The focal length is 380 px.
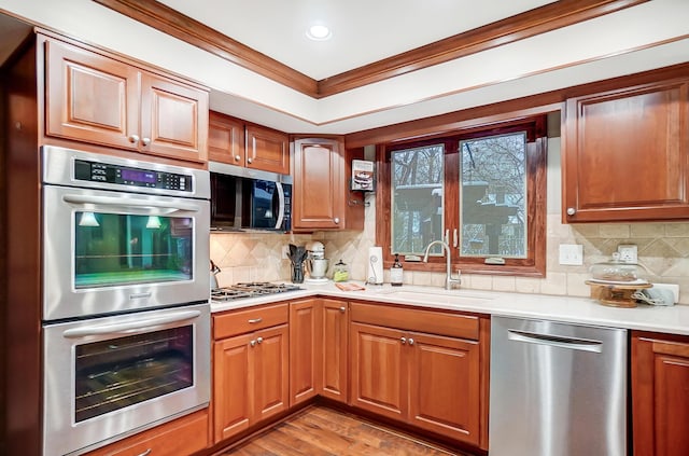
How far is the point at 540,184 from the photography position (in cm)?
255

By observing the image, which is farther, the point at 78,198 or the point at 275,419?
the point at 275,419

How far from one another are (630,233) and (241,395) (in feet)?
8.28

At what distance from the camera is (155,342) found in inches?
74.4

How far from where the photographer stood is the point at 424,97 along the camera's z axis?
2.37 metres

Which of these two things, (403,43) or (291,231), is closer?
(403,43)

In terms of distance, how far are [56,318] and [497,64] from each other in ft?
8.11

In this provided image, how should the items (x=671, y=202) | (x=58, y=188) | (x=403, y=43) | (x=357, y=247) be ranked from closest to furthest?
1. (x=58, y=188)
2. (x=671, y=202)
3. (x=403, y=43)
4. (x=357, y=247)

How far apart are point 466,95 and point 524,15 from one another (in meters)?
0.48

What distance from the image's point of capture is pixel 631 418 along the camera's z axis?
5.69 feet

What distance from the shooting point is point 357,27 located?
2.11m

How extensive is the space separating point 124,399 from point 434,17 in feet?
8.07

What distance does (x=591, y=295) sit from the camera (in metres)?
2.35

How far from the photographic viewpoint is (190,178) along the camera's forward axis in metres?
2.02

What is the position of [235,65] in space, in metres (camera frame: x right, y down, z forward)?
(-0.67, -0.99, 2.30)

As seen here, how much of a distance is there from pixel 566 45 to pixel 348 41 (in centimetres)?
117

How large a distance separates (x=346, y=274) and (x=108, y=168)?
6.87 feet

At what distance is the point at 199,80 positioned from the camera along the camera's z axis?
211 cm

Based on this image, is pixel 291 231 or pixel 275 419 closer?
pixel 275 419

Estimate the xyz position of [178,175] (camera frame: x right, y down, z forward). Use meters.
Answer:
(-0.87, -0.27, 1.97)

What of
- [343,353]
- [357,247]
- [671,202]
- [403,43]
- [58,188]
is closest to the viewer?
[58,188]

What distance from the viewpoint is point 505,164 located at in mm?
2732

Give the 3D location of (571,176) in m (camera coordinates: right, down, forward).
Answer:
(1.29, -0.30, 2.16)
